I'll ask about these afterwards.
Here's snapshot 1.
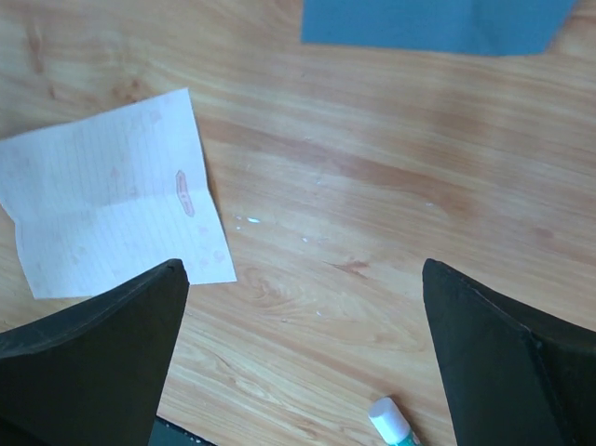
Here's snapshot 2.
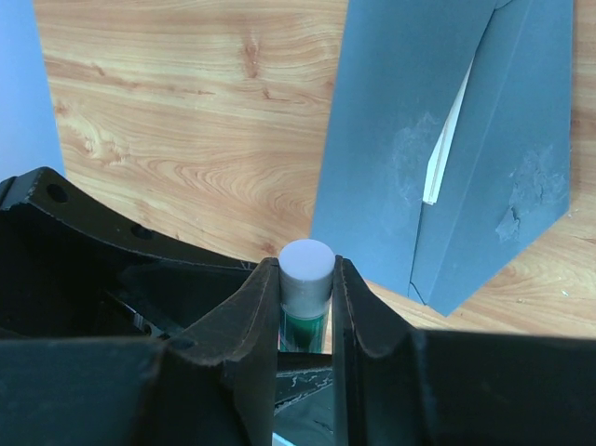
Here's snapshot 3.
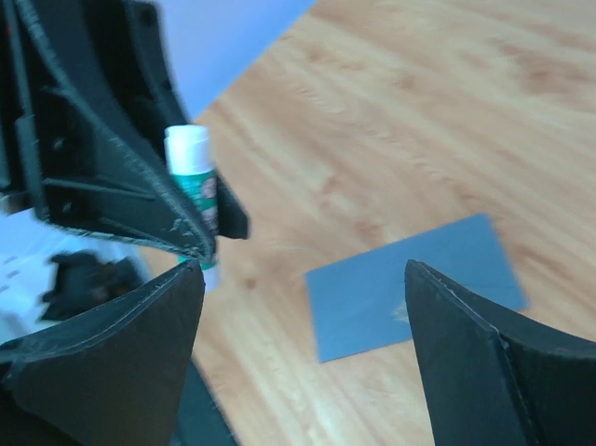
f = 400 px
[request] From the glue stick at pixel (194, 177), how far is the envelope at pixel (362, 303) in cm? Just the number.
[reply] 32.3
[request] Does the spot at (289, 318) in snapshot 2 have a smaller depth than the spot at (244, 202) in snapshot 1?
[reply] Yes.
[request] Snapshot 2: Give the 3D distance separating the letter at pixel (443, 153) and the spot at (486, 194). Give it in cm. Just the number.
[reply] 3.8
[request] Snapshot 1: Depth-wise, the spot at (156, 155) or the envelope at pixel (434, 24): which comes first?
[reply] envelope at pixel (434, 24)
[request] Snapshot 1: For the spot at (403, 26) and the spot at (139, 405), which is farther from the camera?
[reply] spot at (403, 26)
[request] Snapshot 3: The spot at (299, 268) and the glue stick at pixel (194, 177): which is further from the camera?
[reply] spot at (299, 268)
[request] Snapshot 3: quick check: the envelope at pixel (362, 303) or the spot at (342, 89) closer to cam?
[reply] envelope at pixel (362, 303)
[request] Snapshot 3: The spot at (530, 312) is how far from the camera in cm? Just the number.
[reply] 37.7
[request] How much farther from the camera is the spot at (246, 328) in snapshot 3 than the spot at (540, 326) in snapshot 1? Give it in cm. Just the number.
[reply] 41.9
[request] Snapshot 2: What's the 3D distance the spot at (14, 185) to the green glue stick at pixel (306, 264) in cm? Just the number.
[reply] 10.3
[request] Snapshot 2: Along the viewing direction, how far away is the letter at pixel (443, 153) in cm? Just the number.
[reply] 26.5
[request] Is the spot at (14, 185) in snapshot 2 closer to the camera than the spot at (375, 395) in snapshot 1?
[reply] Yes.
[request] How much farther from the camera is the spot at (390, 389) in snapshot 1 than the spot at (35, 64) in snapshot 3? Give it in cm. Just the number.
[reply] 12.4
